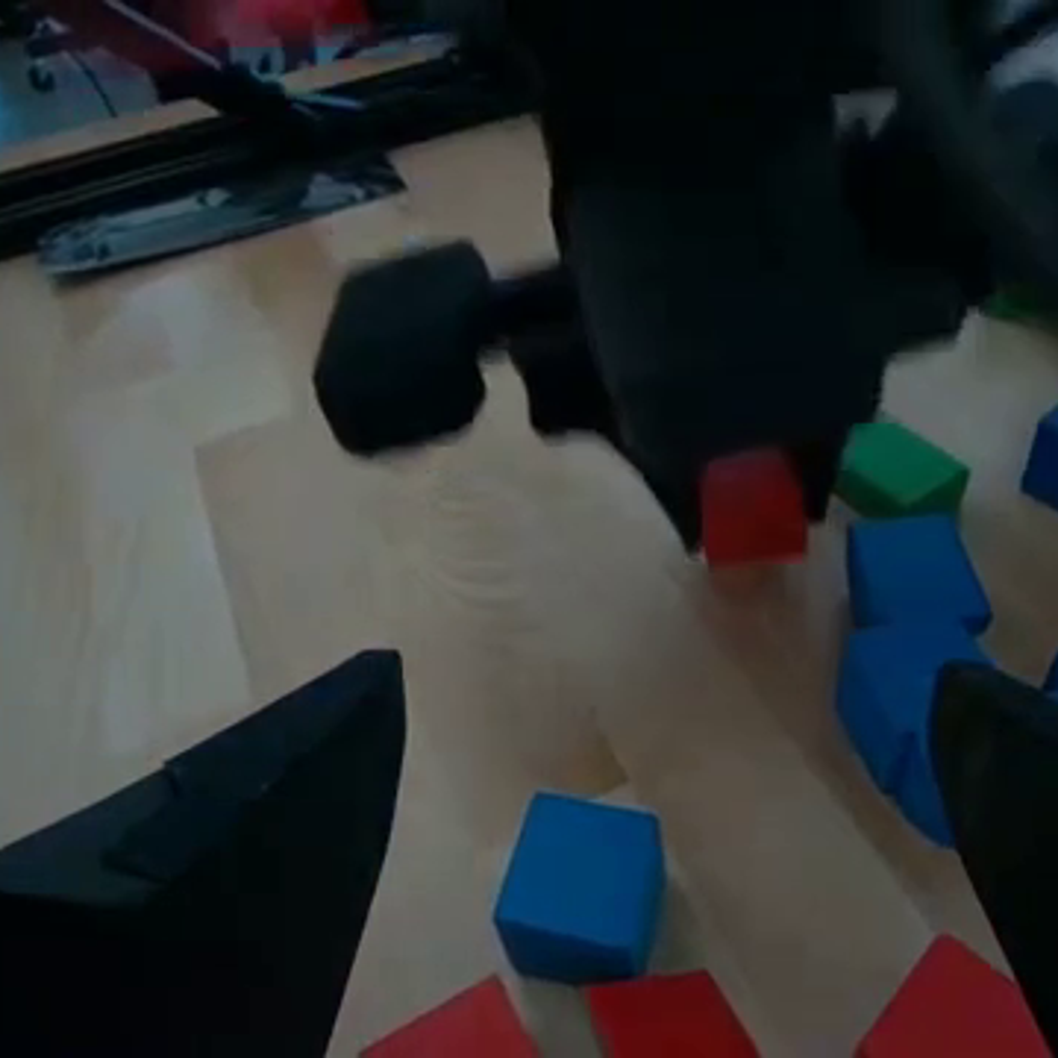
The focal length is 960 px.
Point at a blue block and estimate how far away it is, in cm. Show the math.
Location: (583, 883)
Opposite edges: (563, 979), (598, 803)
Apparent span = √((598 - 563)² + (979 - 803)²) = 179 px
Actual span ≈ 3.7 cm
Depth = focal length · actual span / apparent span = 960 · 3.7 / 179 = 19.8 cm
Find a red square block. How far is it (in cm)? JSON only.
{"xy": [956, 1012], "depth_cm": 17.3}
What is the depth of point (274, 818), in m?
0.073
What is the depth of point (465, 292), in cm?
22.1
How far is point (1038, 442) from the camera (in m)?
0.295
